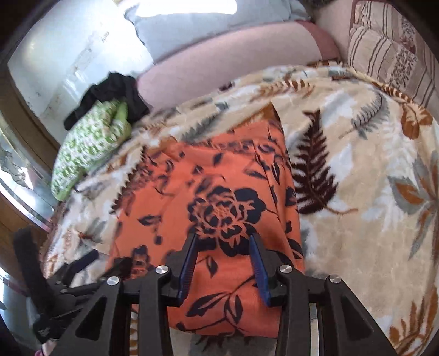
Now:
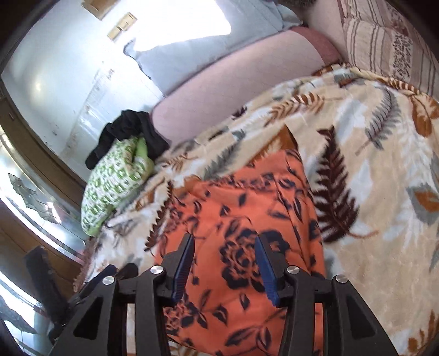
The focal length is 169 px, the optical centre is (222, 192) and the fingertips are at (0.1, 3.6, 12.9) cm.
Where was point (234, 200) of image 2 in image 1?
[209, 159]
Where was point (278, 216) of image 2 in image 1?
[254, 175]
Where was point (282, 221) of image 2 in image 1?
[259, 180]
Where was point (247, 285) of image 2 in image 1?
[215, 246]
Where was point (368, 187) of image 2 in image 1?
[348, 168]
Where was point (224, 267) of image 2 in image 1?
[191, 225]
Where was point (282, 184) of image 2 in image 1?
[261, 149]
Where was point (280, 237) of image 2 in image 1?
[256, 196]
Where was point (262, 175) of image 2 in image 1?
[241, 140]
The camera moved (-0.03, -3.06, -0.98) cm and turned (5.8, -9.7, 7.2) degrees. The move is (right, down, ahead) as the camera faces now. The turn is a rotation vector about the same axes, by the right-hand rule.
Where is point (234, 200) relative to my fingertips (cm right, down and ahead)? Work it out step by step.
Match in image 1: (209, 159)
Lens distortion: small
Without the rotation = (209, 159) rotated by (-5.8, 9.7, -7.2) degrees = (235, 177)
Disparity in y = 177 - 200 = -23 px
Pixels from centre = 177 - 192 = -15 px
Depth = (focal length * move down - pixels from centre * move ahead) / disparity = (169 * (-3.06) - (-15) * (-0.98)) / (-23) = (-517.14 - 14.7) / (-23) = -531.84 / (-23) = 23.1 cm
Right of the camera = (x - centre x) * depth / focal length = (234 - 222) * 23.1 / 169 = 1.6 cm
Down from the camera = (y - centre y) * depth / focal length = (200 - 192) * 23.1 / 169 = 1.1 cm
From the fingertips = (right, down, depth) - fingertips = (1.6, 1.1, 23.1) - (0.1, 3.6, 12.9) = (1.5, -2.5, 10.2) cm
Is that point where the fingertips would close? no
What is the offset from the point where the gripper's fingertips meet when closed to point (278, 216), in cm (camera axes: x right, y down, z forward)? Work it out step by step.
Match in image 1: (254, 175)
Lens distortion: small
Without the rotation = (254, 175) rotated by (-5.8, 9.7, -7.2) degrees = (283, 186)
Disparity in y = 186 - 216 = -30 px
Pixels from centre = 186 - 192 = -6 px
Depth = (focal length * move down - pixels from centre * move ahead) / disparity = (169 * (-3.06) - (-6) * (-0.98)) / (-30) = (-517.14 - 5.88) / (-30) = -523.02 / (-30) = 17.4 cm
Right of the camera: about 6.0 cm
Down from the camera: about 2.6 cm
From the fingertips = (right, down, depth) - fingertips = (6.0, 2.6, 17.4) - (0.1, 3.6, 12.9) = (5.9, -1.0, 4.5) cm
Is that point where the fingertips would close? no
